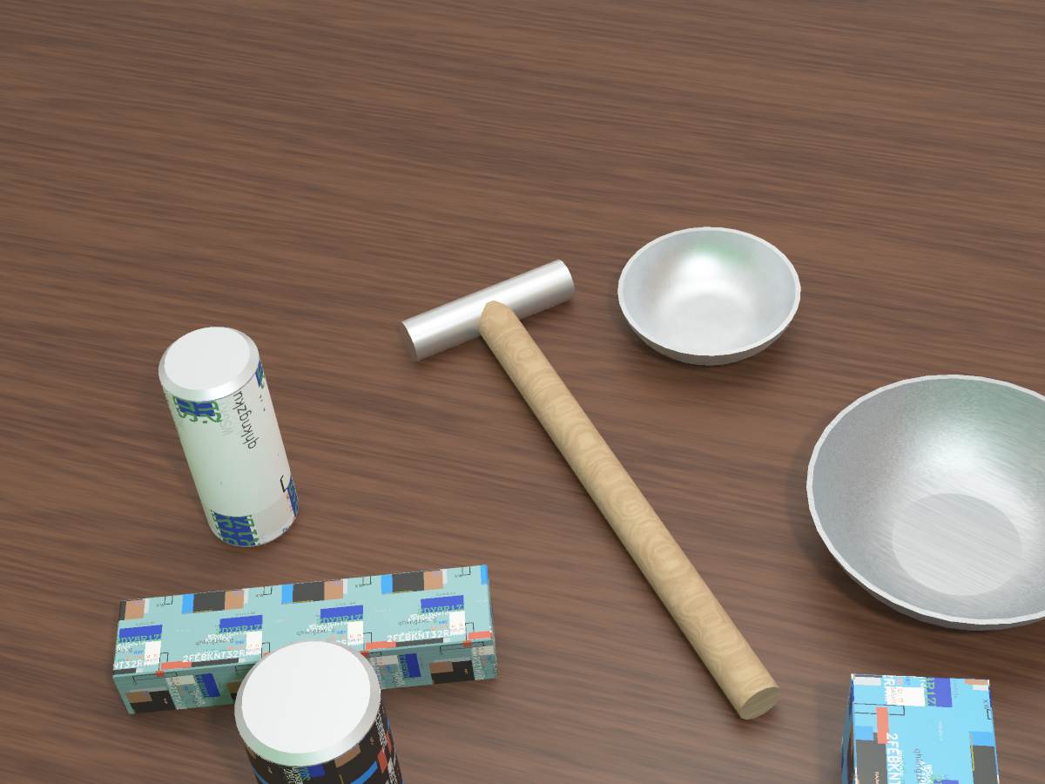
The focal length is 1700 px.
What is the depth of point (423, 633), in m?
0.880
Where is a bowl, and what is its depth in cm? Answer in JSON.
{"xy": [939, 499], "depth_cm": 95.7}
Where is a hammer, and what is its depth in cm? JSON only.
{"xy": [596, 468], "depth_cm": 96.3}
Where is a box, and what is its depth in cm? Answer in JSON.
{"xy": [255, 622], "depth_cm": 89.2}
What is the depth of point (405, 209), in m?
1.156
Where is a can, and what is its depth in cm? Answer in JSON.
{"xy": [230, 435], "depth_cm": 89.7}
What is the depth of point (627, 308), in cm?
104.3
